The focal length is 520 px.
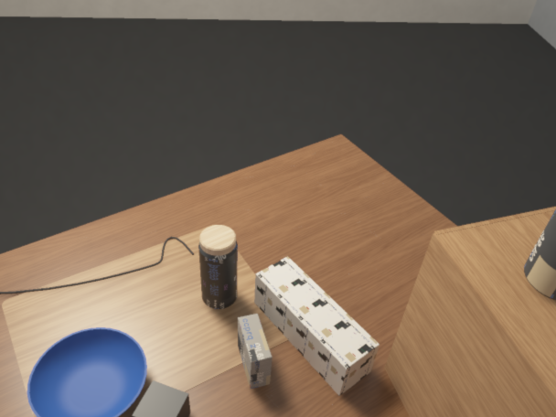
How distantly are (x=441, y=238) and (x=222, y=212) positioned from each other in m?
0.539

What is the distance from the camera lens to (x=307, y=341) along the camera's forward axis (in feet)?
2.568

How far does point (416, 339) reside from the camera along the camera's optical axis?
69.6 cm

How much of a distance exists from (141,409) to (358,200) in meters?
0.616

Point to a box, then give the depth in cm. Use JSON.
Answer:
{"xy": [254, 350], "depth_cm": 73.5}

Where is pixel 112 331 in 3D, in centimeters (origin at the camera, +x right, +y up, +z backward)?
(-24.9, -18.5, -78.7)

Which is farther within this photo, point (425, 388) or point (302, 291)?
point (302, 291)

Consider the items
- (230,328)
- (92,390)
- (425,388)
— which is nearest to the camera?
(425,388)

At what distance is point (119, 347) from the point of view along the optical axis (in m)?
0.789

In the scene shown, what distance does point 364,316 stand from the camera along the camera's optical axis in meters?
0.881

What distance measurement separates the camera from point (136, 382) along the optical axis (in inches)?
29.49

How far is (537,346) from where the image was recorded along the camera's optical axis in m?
0.504

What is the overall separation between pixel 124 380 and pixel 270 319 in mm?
243

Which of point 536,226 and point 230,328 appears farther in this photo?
point 230,328

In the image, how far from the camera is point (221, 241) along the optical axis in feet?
2.584

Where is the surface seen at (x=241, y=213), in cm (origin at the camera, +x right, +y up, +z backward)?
(-7.3, -1.0, -105.5)

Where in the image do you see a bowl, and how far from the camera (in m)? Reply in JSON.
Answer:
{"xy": [87, 379], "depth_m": 0.764}

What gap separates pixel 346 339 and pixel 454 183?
2.125 metres

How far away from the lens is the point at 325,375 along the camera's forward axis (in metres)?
0.780

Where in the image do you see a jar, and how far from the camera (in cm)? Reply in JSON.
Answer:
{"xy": [219, 266], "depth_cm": 79.7}
